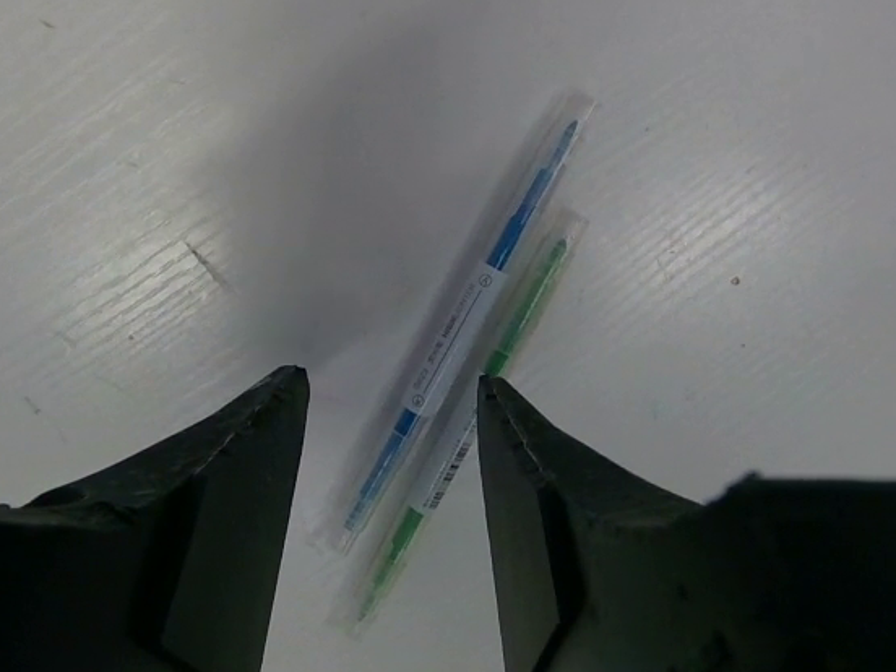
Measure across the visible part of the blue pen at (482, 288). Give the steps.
True span ≈ 15.1 cm
Edge pixels: (343, 536), (588, 102)
Span in the image = √((588 - 343)² + (536 - 102)²) = 498 px
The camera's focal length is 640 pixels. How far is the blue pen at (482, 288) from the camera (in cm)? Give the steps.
Distance = focal length × true span / span in the image = 640 × 15.1 / 498 = 19.4 cm
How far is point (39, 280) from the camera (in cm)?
16.9
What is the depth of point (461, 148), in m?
0.177
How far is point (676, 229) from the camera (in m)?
0.194
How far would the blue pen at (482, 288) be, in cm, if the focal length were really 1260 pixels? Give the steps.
Distance = focal length × true span / span in the image = 1260 × 15.1 / 498 = 38.2 cm
